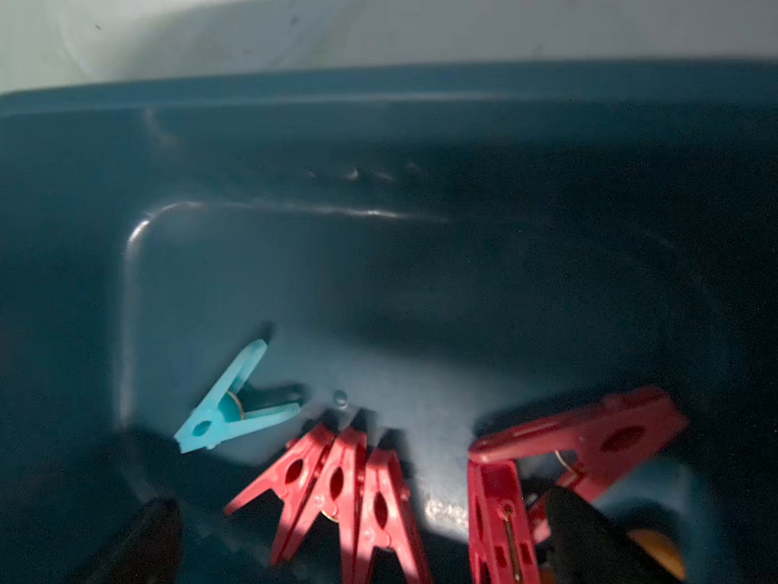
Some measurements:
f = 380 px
Q1. How should the jaws travel relative to themselves to get to the red A-shaped plastic clothespin at (x=616, y=433) (cm)? Tell me briefly.
A1. Move the gripper 7.4 cm right, 0.6 cm up and 1.8 cm forward.

